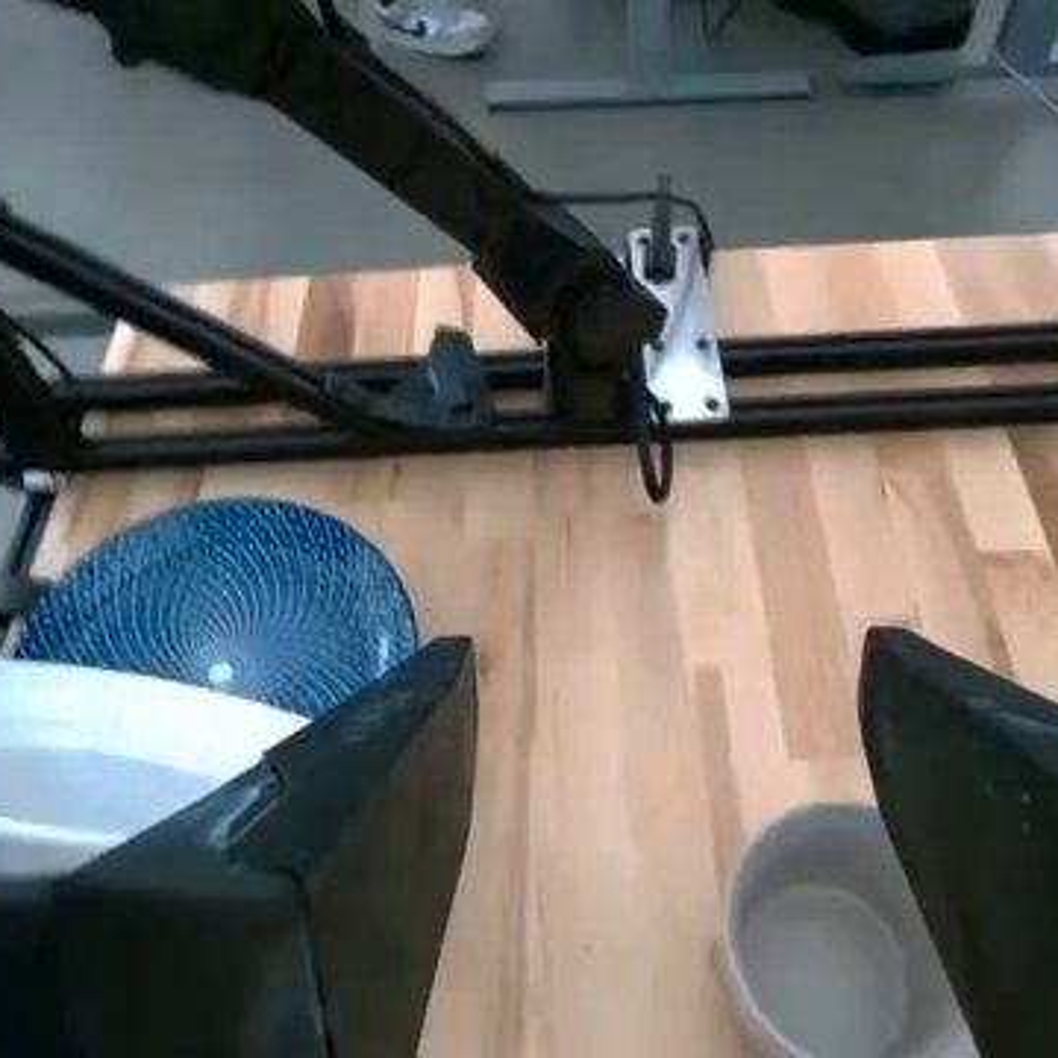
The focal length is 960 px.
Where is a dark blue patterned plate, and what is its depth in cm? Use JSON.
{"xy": [236, 601], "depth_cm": 54.9}
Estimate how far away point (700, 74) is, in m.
2.126
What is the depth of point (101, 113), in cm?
217.6
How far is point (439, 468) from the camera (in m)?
0.635
